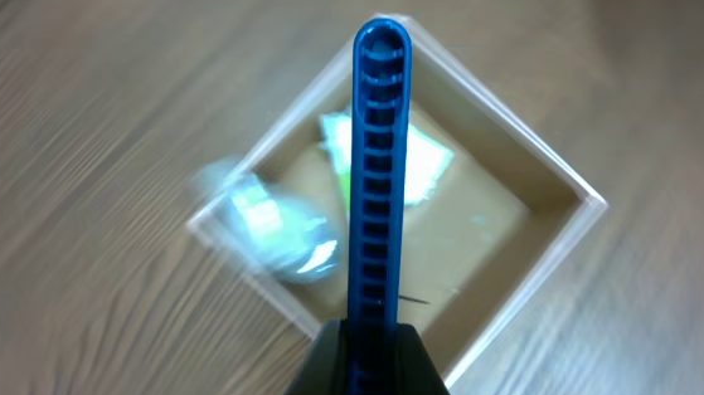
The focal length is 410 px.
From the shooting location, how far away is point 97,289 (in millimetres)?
355

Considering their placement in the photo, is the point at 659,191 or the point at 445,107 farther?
the point at 659,191

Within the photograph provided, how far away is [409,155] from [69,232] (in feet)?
0.98

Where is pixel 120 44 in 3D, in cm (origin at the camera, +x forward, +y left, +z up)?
(37.5, 21.0, 13.9)

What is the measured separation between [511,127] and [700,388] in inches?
12.09

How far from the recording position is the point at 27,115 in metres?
0.37

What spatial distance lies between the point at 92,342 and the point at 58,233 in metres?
0.10

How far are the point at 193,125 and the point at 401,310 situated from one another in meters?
0.25

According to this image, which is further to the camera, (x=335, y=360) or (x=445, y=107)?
(x=445, y=107)

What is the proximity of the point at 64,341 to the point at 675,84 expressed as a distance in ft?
1.97

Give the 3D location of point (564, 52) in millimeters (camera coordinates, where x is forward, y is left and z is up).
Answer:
(380, -203, 138)

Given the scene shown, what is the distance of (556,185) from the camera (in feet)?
0.96

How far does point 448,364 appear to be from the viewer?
0.867 ft

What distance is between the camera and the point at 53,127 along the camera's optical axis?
367mm

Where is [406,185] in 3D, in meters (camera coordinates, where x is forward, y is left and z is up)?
(0.338, -0.045, 0.010)

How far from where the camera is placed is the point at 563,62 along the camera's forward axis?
37.9cm

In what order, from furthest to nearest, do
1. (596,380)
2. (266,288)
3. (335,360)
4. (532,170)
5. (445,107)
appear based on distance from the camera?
(596,380) → (445,107) → (532,170) → (266,288) → (335,360)

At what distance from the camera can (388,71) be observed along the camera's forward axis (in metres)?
0.08

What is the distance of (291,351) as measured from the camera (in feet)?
1.16

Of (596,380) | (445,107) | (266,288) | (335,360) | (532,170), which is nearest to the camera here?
(335,360)

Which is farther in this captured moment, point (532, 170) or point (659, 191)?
point (659, 191)

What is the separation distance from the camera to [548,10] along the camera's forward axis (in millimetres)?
383

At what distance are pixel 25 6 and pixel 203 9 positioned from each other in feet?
0.52
